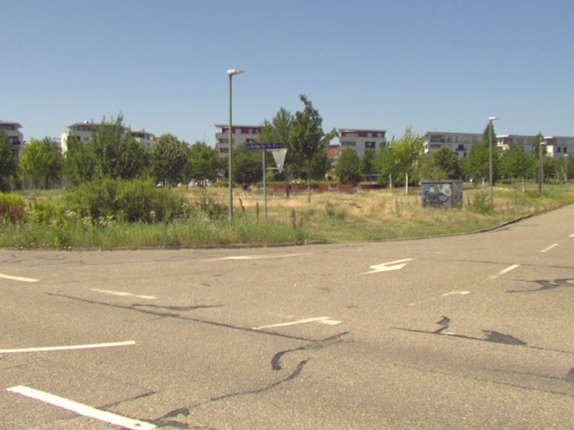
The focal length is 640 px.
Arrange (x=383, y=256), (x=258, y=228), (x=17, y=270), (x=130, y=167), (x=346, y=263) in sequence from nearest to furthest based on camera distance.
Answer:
(x=17, y=270)
(x=346, y=263)
(x=383, y=256)
(x=258, y=228)
(x=130, y=167)

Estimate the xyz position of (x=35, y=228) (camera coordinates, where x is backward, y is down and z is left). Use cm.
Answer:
(-1842, 41, 750)

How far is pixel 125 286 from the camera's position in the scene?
1113cm

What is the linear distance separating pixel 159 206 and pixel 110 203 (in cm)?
164

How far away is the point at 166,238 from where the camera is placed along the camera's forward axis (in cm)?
1818

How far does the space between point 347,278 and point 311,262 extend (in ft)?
10.4

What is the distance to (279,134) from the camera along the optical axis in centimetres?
5333

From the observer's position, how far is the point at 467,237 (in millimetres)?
24413

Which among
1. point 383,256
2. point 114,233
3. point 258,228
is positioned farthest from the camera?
point 258,228

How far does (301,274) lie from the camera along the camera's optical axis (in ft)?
42.2

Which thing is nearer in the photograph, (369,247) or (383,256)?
(383,256)

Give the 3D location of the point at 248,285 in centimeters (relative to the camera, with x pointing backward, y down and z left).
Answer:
(-1132, 119, 70)

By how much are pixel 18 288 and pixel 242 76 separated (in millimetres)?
11180

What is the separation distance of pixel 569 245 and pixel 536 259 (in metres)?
5.04

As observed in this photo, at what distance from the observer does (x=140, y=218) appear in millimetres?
20013

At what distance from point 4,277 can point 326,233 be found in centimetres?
1355

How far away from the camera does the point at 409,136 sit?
65608 millimetres

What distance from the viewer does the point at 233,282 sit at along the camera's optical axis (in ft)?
38.8

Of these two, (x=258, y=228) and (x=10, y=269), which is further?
(x=258, y=228)

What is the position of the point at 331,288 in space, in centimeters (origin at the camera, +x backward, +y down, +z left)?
(-1093, 118, -70)

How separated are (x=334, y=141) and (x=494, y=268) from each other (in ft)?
86.1

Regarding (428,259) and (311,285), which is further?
(428,259)

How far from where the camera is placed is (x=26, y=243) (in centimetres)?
1794
